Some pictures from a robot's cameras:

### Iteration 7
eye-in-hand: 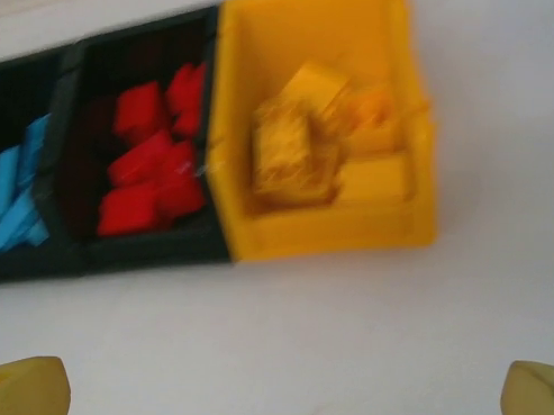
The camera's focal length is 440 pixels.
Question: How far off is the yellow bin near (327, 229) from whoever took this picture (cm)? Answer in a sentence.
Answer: The distance between the lens and the yellow bin near (327, 229) is 25.7 cm.

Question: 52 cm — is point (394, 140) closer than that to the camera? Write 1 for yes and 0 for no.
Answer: 1

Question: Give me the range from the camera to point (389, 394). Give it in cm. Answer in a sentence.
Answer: The z-distance from the camera to point (389, 394) is 24.5 cm.


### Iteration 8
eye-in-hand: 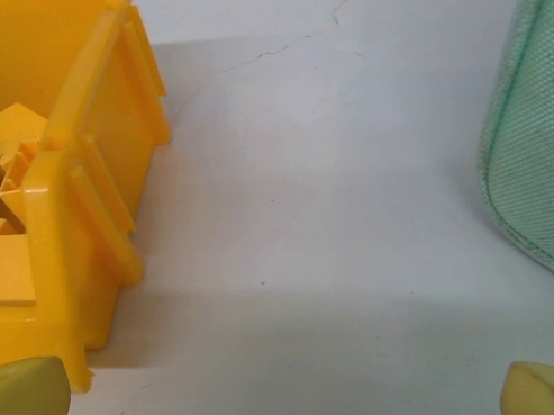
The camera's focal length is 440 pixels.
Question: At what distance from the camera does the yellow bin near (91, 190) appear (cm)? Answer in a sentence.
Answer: The yellow bin near (91, 190) has a depth from the camera of 14.0 cm.

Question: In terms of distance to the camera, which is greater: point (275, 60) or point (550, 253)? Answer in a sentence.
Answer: Of point (275, 60) and point (550, 253), the one sitting further away is point (275, 60).

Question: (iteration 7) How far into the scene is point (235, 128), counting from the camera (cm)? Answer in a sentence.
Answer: Point (235, 128) lies at roughly 27.5 cm from the camera.

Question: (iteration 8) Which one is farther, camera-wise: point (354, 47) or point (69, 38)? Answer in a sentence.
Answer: When point (354, 47) and point (69, 38) are compared by camera distance, the farther is point (354, 47).

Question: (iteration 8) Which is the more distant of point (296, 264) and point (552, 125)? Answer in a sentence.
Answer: Checking point (296, 264) against point (552, 125), the farther from the camera turns out to be point (296, 264).

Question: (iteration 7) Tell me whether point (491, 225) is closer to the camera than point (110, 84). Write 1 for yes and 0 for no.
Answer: 1

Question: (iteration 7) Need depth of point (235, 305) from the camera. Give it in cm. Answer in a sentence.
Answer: The camera sees point (235, 305) at a depth of 29.6 cm.

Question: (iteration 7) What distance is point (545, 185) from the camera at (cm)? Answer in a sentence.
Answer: Looking through the camera, point (545, 185) is about 27.1 cm away.

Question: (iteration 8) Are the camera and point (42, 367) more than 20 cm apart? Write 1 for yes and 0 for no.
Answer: 0

